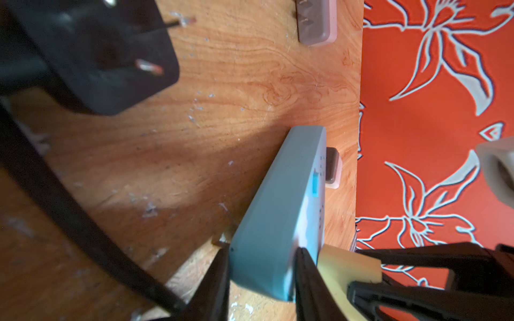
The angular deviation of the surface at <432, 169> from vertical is 2 deg.
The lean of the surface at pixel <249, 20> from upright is 90 deg.
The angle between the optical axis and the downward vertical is 53 deg.
